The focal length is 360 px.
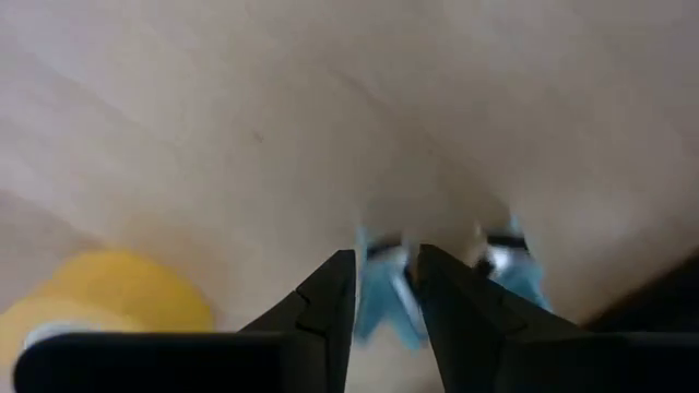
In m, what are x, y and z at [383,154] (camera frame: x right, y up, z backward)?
(0.009, 0.013, -0.102)

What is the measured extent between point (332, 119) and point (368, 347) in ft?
0.297

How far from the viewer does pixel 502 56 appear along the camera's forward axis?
89mm

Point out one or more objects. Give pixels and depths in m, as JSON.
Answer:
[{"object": "yellow tape", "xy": [99, 295], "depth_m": 0.107}]

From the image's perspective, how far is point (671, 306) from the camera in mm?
111

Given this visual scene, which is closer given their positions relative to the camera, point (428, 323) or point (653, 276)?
point (428, 323)

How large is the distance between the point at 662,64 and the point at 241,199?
0.394 feet

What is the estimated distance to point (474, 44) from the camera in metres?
0.088

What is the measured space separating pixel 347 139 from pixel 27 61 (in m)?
0.090

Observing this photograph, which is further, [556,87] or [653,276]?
[653,276]

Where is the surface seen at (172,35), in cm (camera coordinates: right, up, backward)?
(-4.7, 4.2, -9.1)

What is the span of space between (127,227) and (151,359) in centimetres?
10.1

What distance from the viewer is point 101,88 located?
98 mm

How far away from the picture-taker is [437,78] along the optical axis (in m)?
0.092

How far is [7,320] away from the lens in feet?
0.356

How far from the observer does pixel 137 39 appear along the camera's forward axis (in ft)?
0.301

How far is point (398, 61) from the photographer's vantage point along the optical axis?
0.298ft

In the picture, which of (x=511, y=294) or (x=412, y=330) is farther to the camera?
(x=412, y=330)
